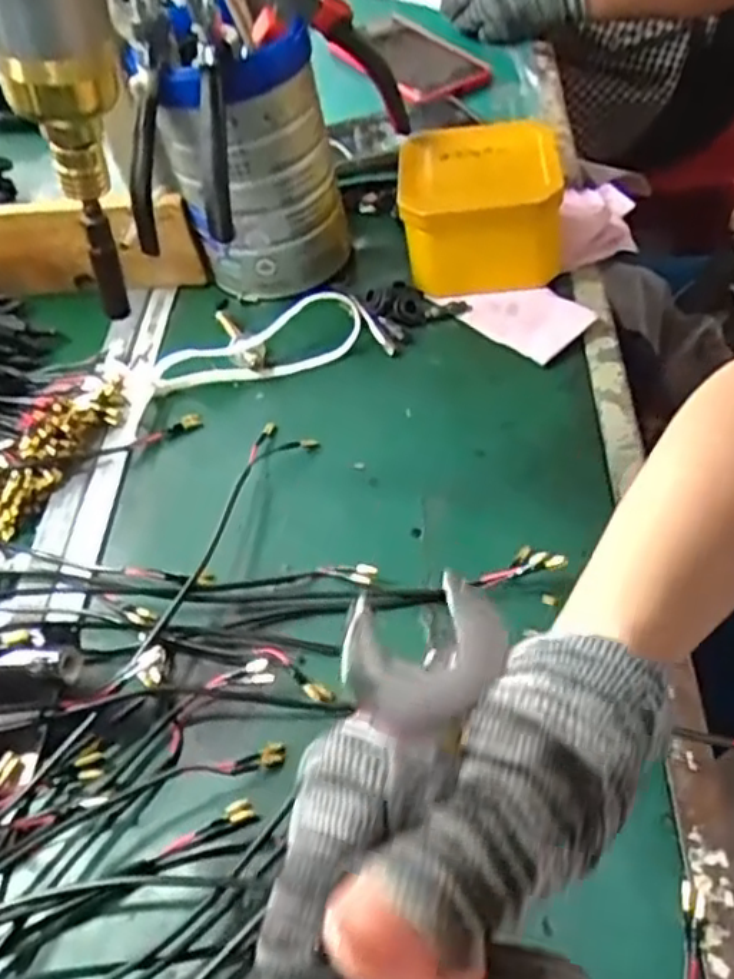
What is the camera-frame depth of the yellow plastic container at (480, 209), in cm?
55.9
